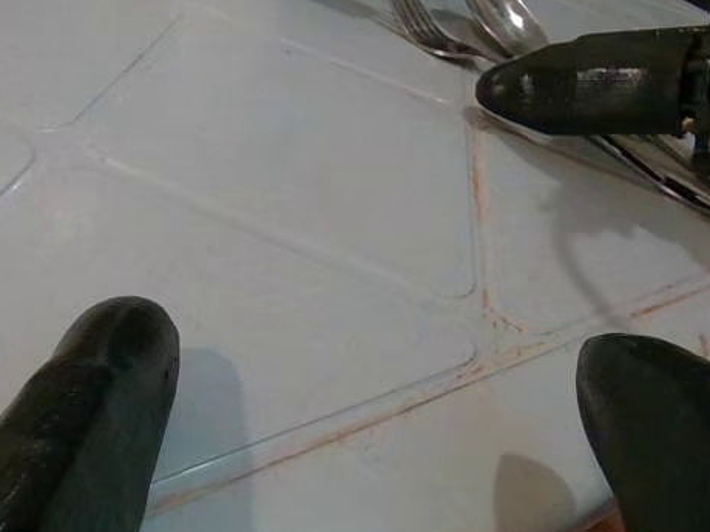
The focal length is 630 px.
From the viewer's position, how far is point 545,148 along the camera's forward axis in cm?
22.0

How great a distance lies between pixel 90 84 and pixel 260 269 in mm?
77

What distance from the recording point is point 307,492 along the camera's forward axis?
0.099m

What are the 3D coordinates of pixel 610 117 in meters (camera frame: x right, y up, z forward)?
(0.085, 0.049, 0.214)

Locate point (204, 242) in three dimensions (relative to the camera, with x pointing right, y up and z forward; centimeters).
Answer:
(-3.3, 0.5, 13.6)

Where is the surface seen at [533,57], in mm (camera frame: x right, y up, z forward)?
(61, 72, 223)

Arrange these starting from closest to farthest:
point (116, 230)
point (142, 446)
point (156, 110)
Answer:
1. point (142, 446)
2. point (116, 230)
3. point (156, 110)

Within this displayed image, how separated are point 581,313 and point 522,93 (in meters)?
0.096

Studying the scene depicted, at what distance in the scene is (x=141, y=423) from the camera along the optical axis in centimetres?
8.2

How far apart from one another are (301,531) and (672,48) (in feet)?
0.615

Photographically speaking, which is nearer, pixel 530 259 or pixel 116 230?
pixel 116 230

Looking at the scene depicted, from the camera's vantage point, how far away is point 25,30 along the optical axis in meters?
0.180

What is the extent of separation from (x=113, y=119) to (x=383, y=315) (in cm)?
8.5

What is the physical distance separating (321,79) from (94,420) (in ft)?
0.533

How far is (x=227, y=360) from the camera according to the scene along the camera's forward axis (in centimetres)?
11.4

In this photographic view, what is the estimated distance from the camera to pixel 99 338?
84 millimetres

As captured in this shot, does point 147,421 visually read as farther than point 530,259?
No

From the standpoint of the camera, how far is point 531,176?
202 mm

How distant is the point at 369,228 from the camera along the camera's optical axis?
0.157m

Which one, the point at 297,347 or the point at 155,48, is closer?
the point at 297,347

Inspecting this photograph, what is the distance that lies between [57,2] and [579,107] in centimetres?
17.2

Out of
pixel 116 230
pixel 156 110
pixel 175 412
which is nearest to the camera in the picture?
pixel 175 412

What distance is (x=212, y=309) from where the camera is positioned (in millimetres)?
123
